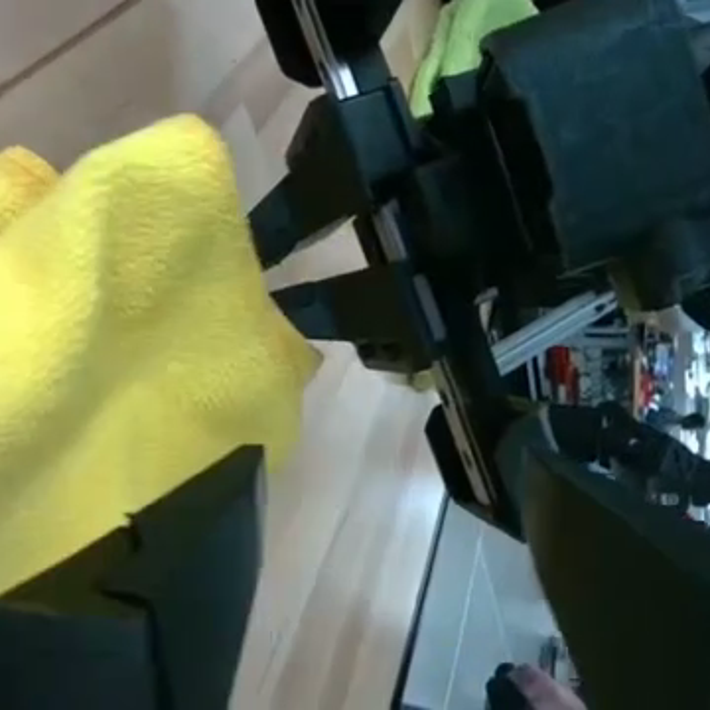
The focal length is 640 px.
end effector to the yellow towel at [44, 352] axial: 1.1 centimetres
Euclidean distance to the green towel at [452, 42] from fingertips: 38.3 centimetres
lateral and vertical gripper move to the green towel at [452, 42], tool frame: 6.3 centimetres to the right, then 10.9 centimetres up
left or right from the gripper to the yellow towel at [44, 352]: Left
